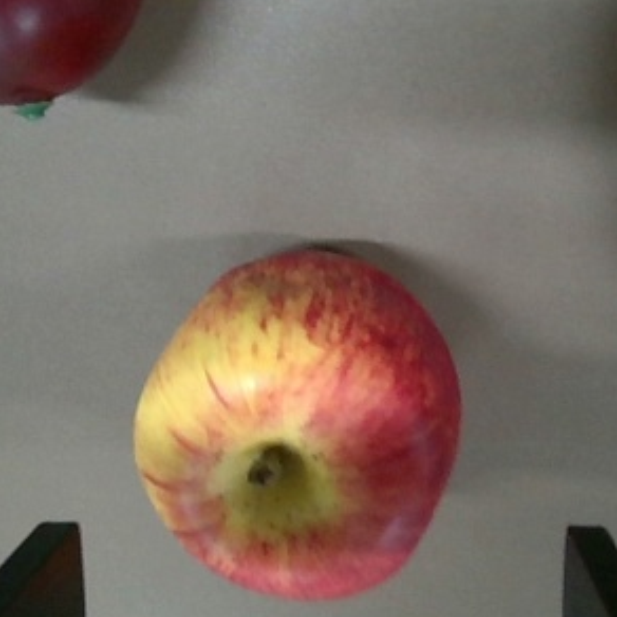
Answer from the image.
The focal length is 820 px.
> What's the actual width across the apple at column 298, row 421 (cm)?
Around 6.7 cm.
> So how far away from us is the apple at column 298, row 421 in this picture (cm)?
Around 16.3 cm.
